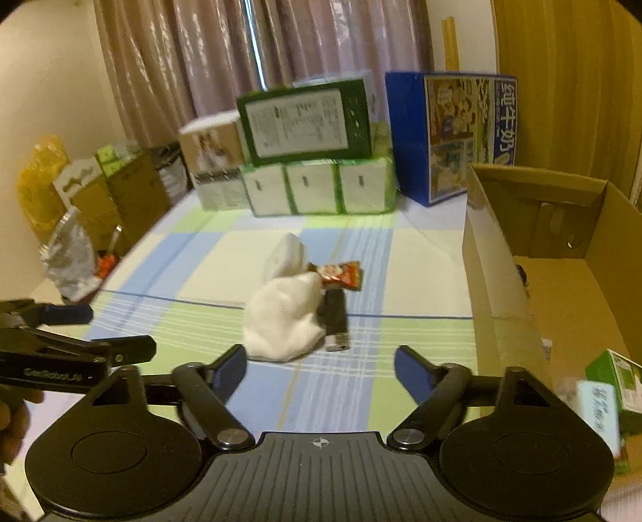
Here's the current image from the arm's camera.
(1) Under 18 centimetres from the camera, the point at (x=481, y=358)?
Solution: no
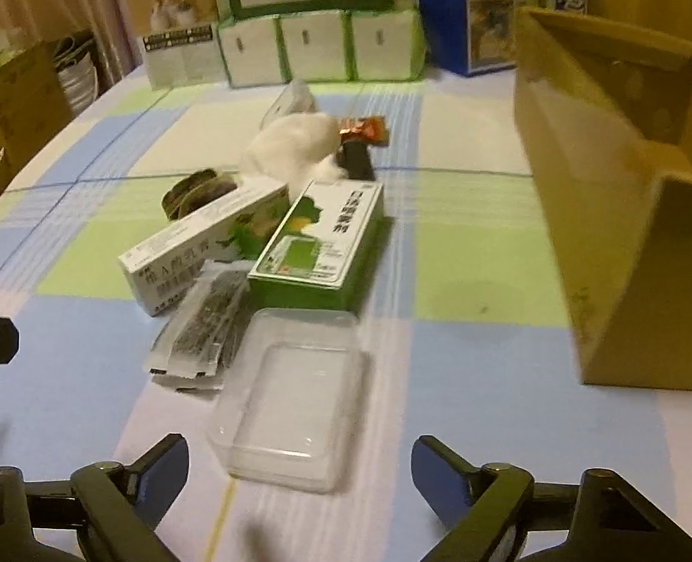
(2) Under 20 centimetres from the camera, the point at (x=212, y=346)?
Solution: no
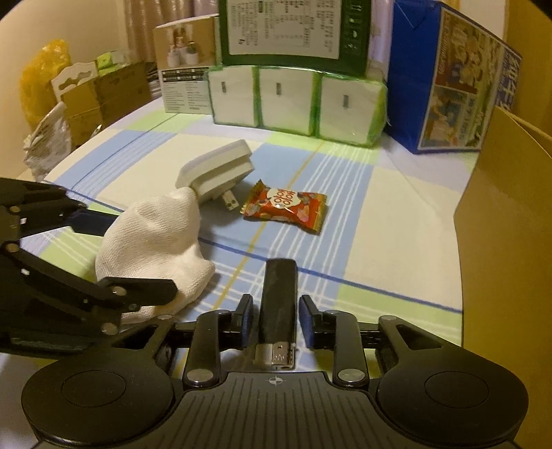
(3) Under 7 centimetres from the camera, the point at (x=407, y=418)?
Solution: yes
